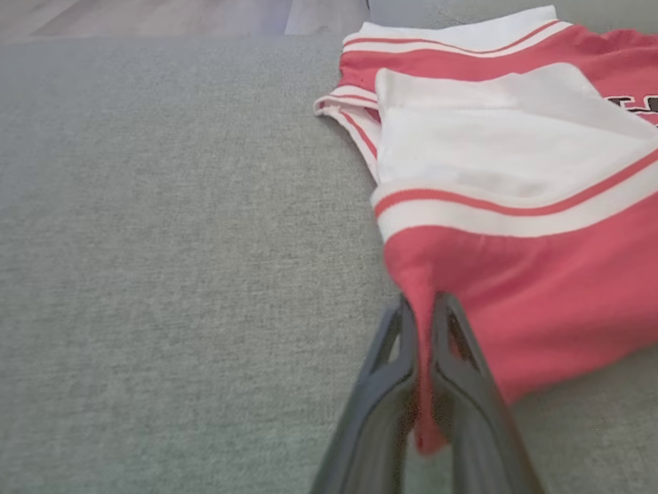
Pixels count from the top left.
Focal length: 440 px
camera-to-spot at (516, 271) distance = 11.9 centimetres.
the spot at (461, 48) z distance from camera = 26.0 centimetres.
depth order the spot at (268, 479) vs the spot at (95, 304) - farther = The spot at (95, 304).
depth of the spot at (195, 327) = 13.5 centimetres.
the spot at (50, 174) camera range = 19.7 centimetres.
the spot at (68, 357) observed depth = 13.2 centimetres.
